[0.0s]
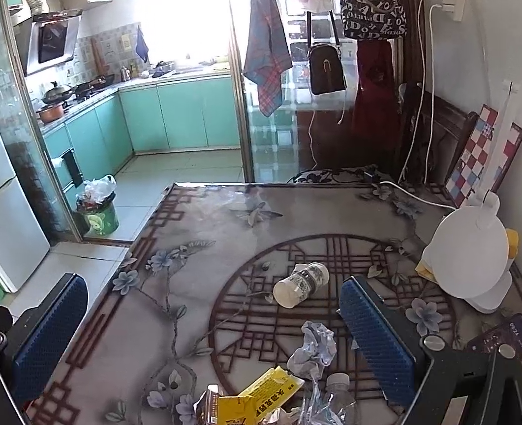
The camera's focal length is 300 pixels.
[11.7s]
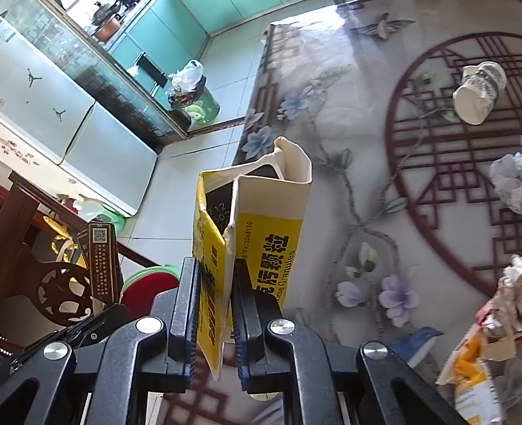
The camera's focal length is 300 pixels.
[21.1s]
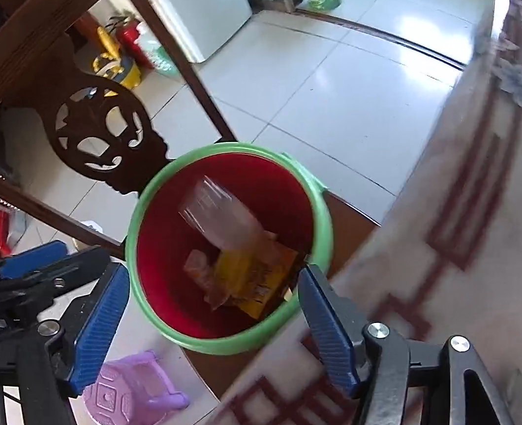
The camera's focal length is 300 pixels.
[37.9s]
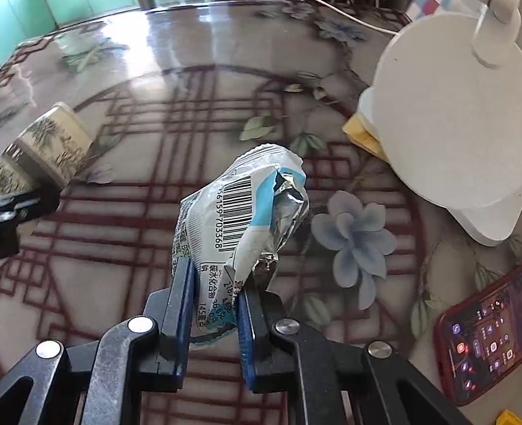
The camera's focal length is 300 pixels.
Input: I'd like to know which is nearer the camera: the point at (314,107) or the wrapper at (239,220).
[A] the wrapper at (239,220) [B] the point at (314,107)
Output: [A]
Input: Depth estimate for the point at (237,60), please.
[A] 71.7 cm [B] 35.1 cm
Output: [B]
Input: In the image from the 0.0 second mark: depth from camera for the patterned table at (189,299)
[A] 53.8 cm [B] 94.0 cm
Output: [A]
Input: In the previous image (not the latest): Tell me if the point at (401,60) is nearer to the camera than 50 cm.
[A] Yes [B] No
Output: [B]
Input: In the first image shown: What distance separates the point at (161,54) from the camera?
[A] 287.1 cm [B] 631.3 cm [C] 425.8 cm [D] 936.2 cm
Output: [A]
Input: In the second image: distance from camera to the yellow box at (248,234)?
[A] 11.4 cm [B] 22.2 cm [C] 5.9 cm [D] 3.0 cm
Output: [A]
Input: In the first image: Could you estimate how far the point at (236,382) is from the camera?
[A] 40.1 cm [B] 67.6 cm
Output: [A]
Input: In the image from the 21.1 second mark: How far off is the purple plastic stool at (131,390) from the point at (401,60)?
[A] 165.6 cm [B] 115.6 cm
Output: [A]
